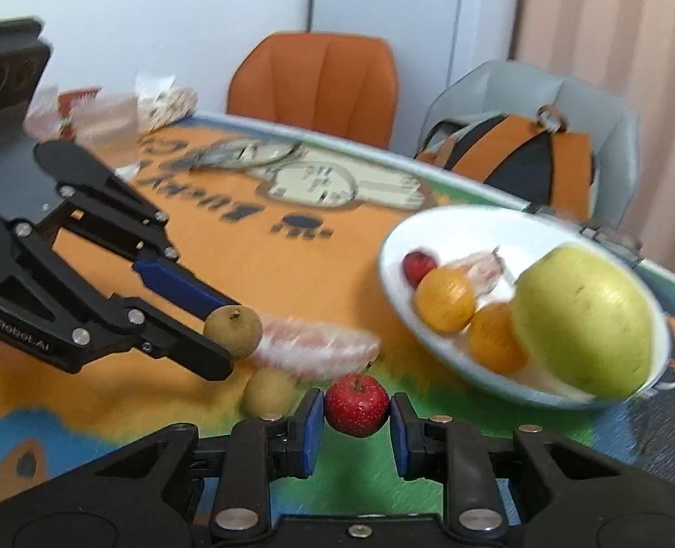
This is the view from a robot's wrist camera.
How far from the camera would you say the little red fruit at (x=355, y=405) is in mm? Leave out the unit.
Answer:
136
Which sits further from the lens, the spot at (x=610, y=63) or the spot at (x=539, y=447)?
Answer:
spot at (x=610, y=63)
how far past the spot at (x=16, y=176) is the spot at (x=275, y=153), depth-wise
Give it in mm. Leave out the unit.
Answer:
347
